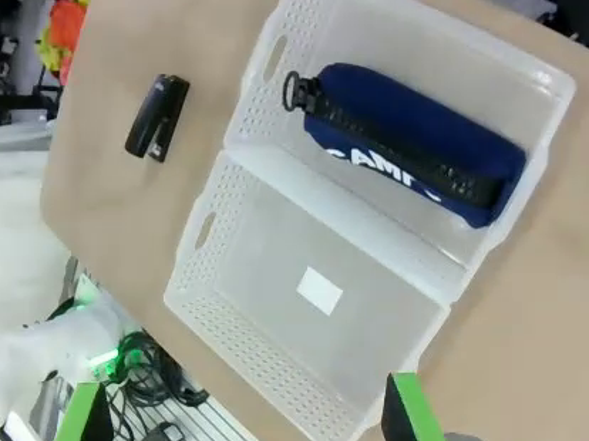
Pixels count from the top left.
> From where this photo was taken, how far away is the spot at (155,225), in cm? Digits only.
71
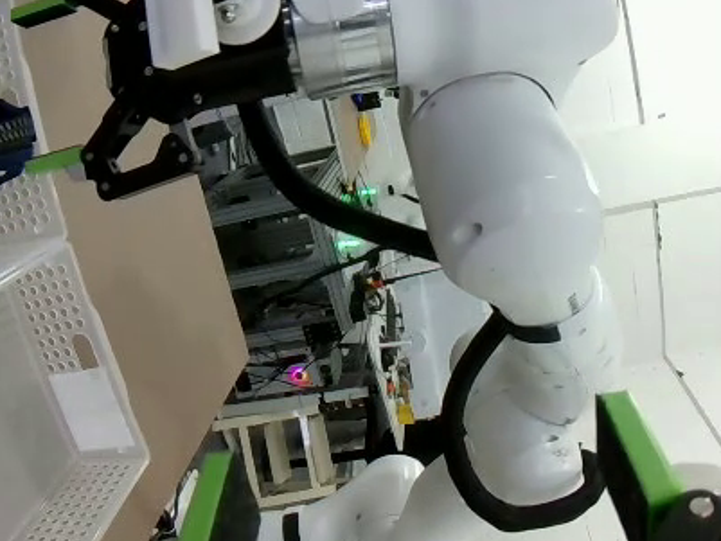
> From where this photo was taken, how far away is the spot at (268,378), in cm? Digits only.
245
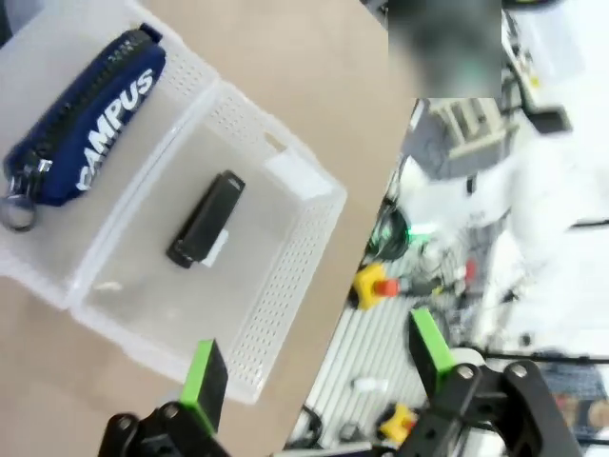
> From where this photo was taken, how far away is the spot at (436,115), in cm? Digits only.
224
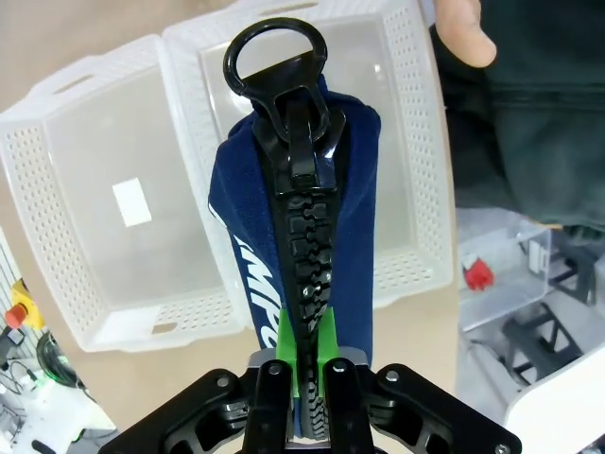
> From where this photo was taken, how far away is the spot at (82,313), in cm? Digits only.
34
